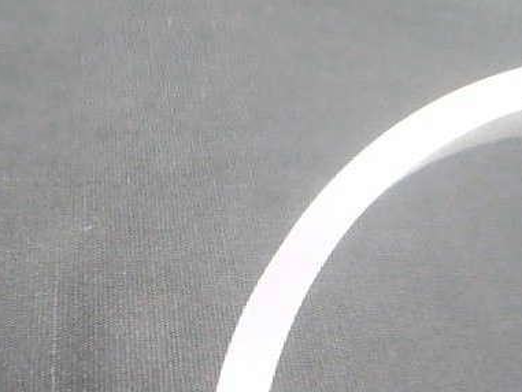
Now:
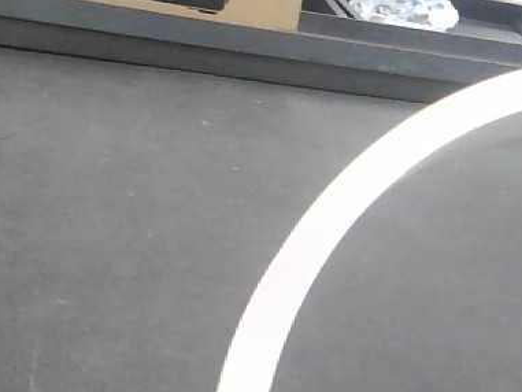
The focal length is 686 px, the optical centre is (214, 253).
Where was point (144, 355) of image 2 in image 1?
[209, 314]
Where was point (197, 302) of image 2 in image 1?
[278, 209]
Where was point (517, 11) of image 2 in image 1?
out of view
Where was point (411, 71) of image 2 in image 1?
out of view
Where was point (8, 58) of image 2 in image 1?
out of view
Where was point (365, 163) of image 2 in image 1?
moved
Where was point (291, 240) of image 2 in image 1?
moved
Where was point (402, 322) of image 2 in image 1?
out of view
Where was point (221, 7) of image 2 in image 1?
out of view
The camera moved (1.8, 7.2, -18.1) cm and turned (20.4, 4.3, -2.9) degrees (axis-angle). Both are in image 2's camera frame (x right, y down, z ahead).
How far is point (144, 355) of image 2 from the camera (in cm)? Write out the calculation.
Same point in image 1: (209, 314)
Lens distortion: small
With the camera's turn undone = (209, 314) rotated by (-20.4, -4.3, 2.9) degrees = (144, 579)
Disparity in y = 579 - 355 = 224 px
Pixels from centre = 579 - 253 = 326 px
Depth = (focal length * move down - pixels from centre * move ahead) / disparity = (686 * 7.2 - 326 * (-18.1)) / 224 = (4939.2 - (-5900.6)) / 224 = 10839.8 / 224 = 48.4 cm
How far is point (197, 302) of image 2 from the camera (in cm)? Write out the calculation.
Same point in image 1: (278, 209)
Lens distortion: small
With the camera's turn undone = (278, 209) rotated by (-20.4, -4.3, 2.9) degrees = (223, 461)
Disparity in y = 461 - 302 = 159 px
Pixels from centre = 461 - 253 = 208 px
Depth = (focal length * move down - pixels from centre * move ahead) / disparity = (686 * 7.2 - 208 * (-18.1)) / 159 = (4939.2 - (-3764.8)) / 159 = 8704 / 159 = 54.7 cm
